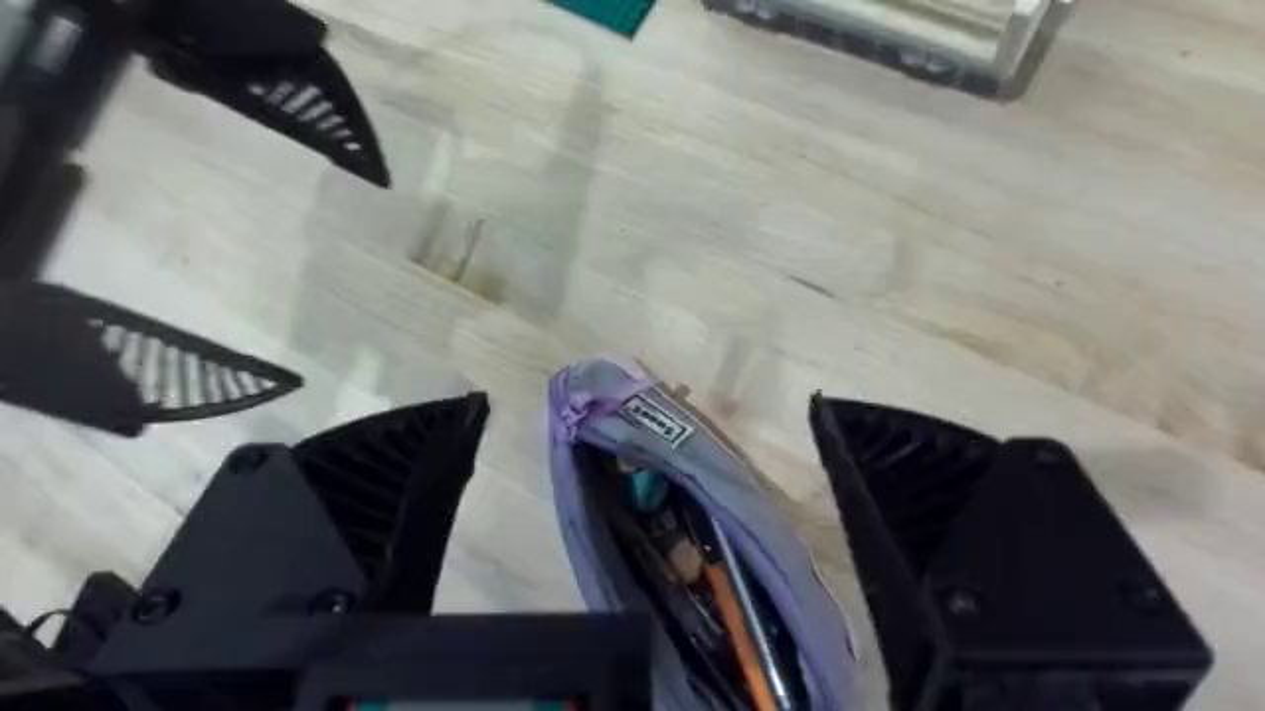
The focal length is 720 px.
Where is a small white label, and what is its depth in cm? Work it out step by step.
Position in the image: (643, 413)
Opposite edges: (626, 403), (684, 437)
Size in pixels = sqrt((684 - 626)**2 + (437 - 403)**2) = 67 px
Real size ~ 3.5 cm
Depth = focal length * real size / size in pixels = 720 * 3.5 / 67 = 37.6 cm
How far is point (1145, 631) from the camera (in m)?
0.100
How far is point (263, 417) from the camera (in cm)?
49.7
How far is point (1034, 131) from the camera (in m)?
0.400
